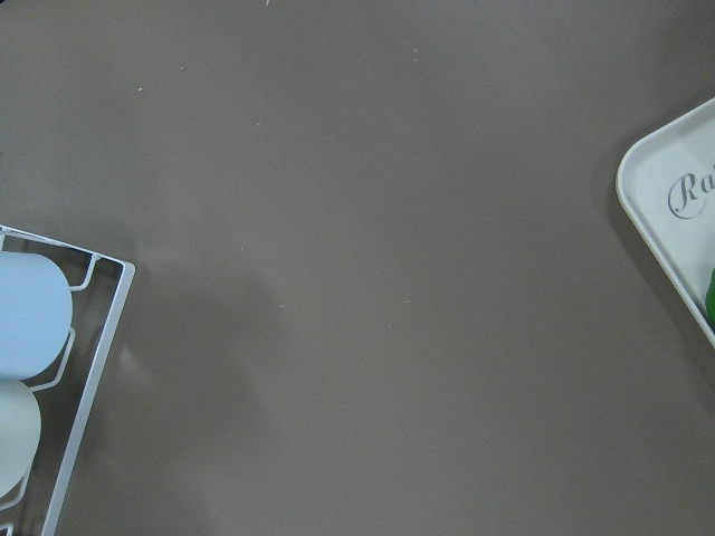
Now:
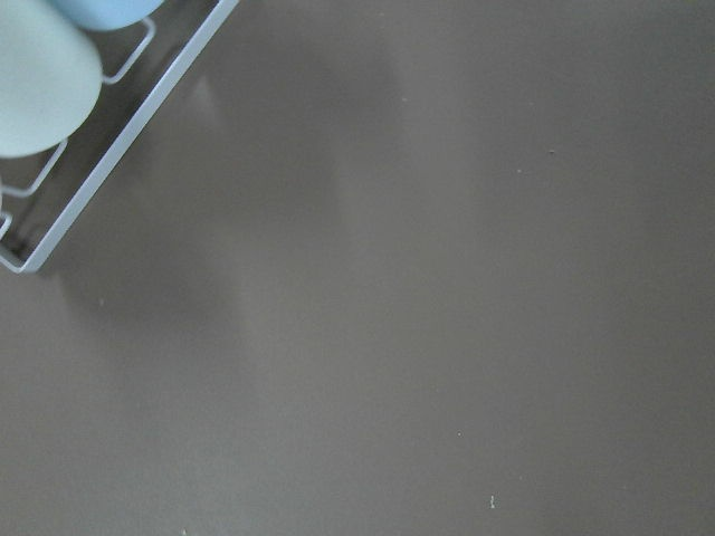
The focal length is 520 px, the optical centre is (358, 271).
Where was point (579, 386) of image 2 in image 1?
[512, 479]
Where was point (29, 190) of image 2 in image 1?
[17, 499]
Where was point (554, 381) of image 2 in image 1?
[491, 483]
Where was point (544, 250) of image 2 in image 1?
[436, 380]
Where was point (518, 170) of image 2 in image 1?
[390, 325]
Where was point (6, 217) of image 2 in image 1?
[8, 526]
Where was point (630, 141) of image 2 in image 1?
[464, 268]
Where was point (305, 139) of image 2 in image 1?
[218, 366]
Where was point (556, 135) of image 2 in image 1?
[407, 287]
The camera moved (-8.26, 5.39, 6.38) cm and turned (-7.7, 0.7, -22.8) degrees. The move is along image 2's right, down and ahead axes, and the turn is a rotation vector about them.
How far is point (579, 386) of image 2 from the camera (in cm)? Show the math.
Match in image 1: (512, 479)
Lens distortion: small
Without the rotation = (512, 479) rotated by (7.7, -0.7, 22.8) degrees = (423, 442)
Parallax in x = 423 − 579 = -156 px
Pixels from centre = 423 − 358 = 65 px
Depth = (focal length × move right − pixels from centre × move ahead) ÷ parallax = (520 × (-8.26) − 65 × 6.38) ÷ (-156) = (-4295.2 − 414.7) ÷ (-156) = -4709.9 ÷ (-156) = 30.2 cm
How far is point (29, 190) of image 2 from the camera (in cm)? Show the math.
Match in image 1: (17, 499)
Lens distortion: small
Without the rotation = (17, 499) rotated by (7.7, -0.7, 22.8) degrees = (-29, 278)
Parallax in y = 278 − 190 = 88 px
Pixels from centre = 278 − 271 = 7 px
Depth = (focal length × move down − pixels from centre × move ahead) ÷ parallax = (520 × 5.39 − 7 × 6.38) ÷ 88 = (2802.8 − 44.66) ÷ 88 = 2758.14 ÷ 88 = 31.3 cm
